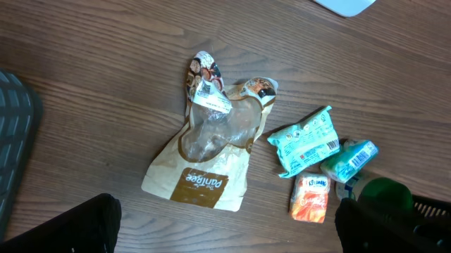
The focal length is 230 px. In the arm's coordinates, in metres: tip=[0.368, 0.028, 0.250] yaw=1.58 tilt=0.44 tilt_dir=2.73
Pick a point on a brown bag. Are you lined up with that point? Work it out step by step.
Brown bag: at (198, 169)
Where the gripper would land: (195, 143)
Offset right in the image ≈ 0.005 m
Offset up in the image ≈ -0.035 m
Image right, in the arm's axes = (cos(yaw), sin(yaw)) = (cos(1.58), sin(1.58)) = (-0.009, 1.000)
Image up, in the arm's axes = (-sin(yaw), cos(yaw)) = (-1.000, -0.009)
Move = offset right × image right + offset up × image up = 0.005 × (-0.009, 1.000) + (-0.035) × (-1.000, -0.009) = (0.035, 0.005) m
Target = tip + move = (0.368, 0.028) + (0.035, 0.005) = (0.403, 0.033) m
Length of the move = √(0.035² + 0.005²) = 0.035 m
Lined up (within 0.02 m)? 0.035 ≥ 0.02, so no
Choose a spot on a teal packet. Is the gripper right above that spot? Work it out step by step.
Teal packet: at (306, 141)
Where the gripper would land: (195, 143)
Offset right in the image ≈ 0.170 m
Offset up in the image ≈ -0.002 m
Image right, in the arm's axes = (cos(yaw), sin(yaw)) = (cos(1.58), sin(1.58)) = (-0.009, 1.000)
Image up, in the arm's axes = (-sin(yaw), cos(yaw)) = (-1.000, -0.009)
Move = offset right × image right + offset up × image up = 0.170 × (-0.009, 1.000) + (-0.002) × (-1.000, -0.009) = (0.000, 0.170) m
Target = tip + move = (0.368, 0.028) + (0.000, 0.170) = (0.368, 0.198) m
Length of the move = √(0.000² + 0.170²) = 0.170 m
Lined up (within 0.02 m)? 0.170 ≥ 0.02, so no
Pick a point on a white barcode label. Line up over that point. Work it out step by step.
White barcode label: at (332, 145)
Where the gripper would land: (195, 143)
Offset right in the image ≈ 0.217 m
Offset up in the image ≈ -0.008 m
Image right, in the arm's axes = (cos(yaw), sin(yaw)) = (cos(1.58), sin(1.58)) = (-0.009, 1.000)
Image up, in the arm's axes = (-sin(yaw), cos(yaw)) = (-1.000, -0.009)
Move = offset right × image right + offset up × image up = 0.217 × (-0.009, 1.000) + (-0.008) × (-1.000, -0.009) = (0.006, 0.217) m
Target = tip + move = (0.368, 0.028) + (0.006, 0.217) = (0.374, 0.245) m
Length of the move = √(0.006² + 0.217²) = 0.217 m
Lined up before the move (within 0.02 m)? 0.217 ≥ 0.02, so no
